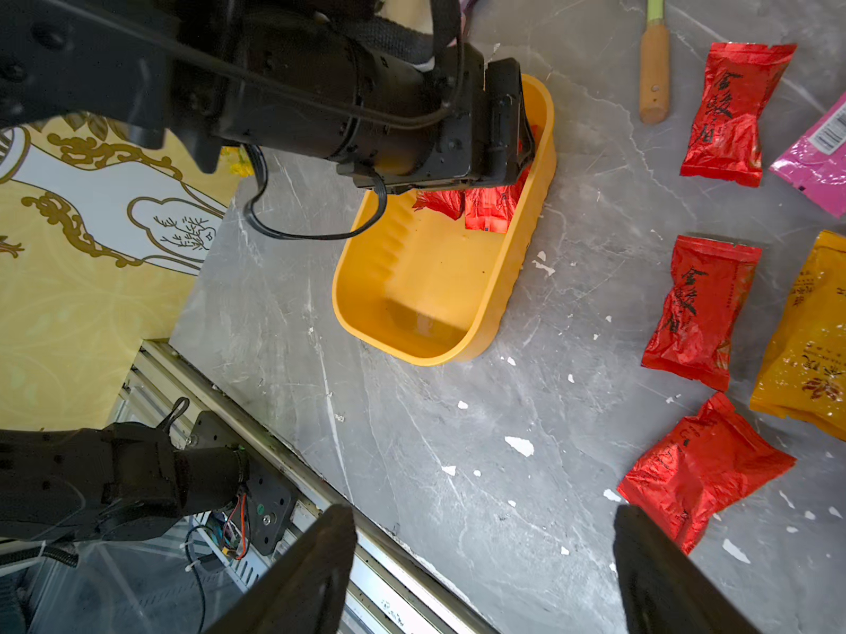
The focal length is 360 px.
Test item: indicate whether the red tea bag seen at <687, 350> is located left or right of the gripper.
Right.

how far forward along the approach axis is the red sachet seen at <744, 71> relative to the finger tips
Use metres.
Around 0.25 metres.

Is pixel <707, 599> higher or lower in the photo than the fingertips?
Lower.

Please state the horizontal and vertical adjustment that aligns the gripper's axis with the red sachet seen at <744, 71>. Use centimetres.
Right by 19 centimetres, up by 12 centimetres.

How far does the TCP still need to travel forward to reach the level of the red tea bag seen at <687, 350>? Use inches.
Around 6 inches.

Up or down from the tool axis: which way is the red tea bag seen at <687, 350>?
Down.

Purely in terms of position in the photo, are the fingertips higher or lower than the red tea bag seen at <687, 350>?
Lower.

